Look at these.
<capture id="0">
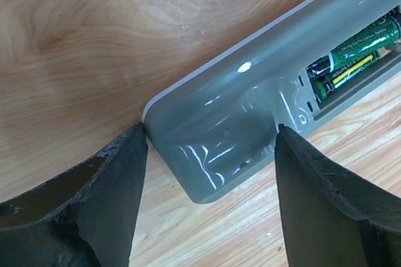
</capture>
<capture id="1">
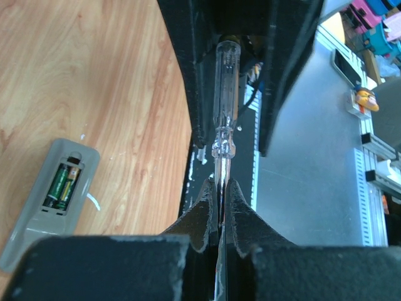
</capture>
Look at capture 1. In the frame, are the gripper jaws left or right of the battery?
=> right
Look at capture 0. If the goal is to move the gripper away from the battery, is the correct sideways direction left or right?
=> left
